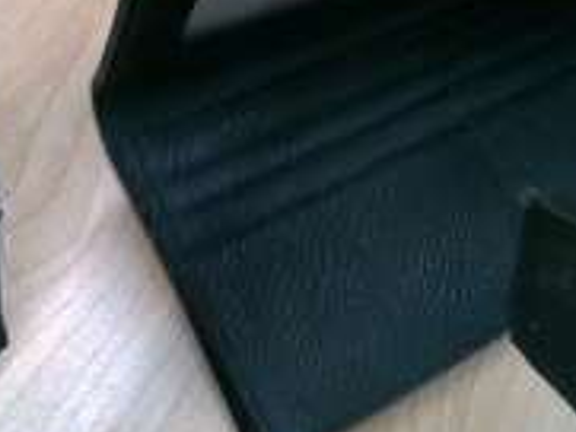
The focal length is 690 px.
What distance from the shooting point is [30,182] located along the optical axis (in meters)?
0.195

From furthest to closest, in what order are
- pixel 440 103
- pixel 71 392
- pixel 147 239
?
pixel 440 103, pixel 147 239, pixel 71 392

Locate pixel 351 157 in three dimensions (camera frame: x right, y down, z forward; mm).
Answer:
(17, -17, 200)

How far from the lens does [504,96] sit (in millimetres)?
221

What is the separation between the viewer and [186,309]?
18.2 centimetres

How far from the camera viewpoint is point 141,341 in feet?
0.592

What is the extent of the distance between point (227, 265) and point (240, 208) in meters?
0.017

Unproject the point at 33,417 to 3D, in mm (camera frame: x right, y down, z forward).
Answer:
(-63, 51, 167)

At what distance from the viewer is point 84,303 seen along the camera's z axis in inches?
7.17

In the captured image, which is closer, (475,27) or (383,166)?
(383,166)

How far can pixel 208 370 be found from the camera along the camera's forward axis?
0.592ft

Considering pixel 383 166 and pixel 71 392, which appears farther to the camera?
pixel 383 166

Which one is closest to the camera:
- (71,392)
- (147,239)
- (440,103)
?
(71,392)

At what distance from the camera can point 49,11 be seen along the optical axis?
0.224 metres

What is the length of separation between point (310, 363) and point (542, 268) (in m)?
0.090

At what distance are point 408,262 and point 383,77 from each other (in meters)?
0.058

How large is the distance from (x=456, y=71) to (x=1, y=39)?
14.6 cm

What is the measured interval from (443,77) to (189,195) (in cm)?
8.8

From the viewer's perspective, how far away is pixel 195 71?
0.658 feet

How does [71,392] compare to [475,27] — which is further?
[475,27]

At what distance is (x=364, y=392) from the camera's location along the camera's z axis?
176mm

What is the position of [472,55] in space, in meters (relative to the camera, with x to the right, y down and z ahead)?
(0.057, -0.050, 0.224)

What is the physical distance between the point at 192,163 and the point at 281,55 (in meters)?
0.045
